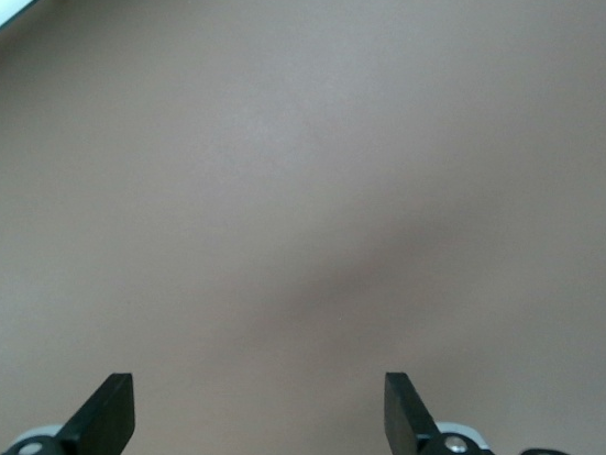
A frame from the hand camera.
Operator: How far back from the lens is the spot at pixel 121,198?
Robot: 51.4 centimeters
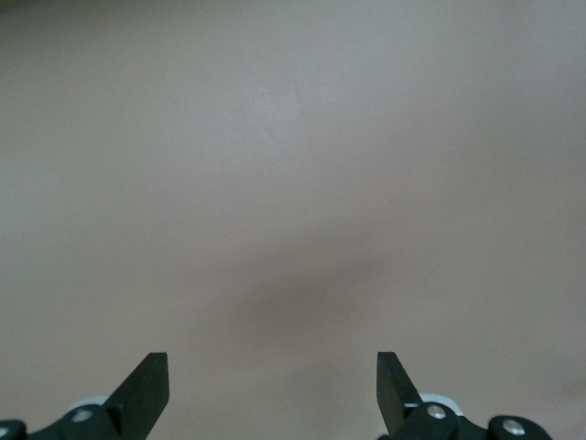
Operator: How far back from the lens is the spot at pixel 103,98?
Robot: 54.2 centimeters
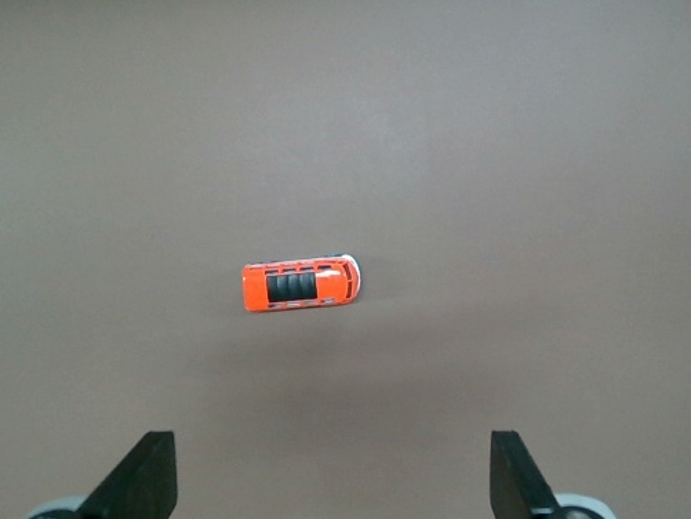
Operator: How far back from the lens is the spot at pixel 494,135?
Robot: 56.6 centimeters
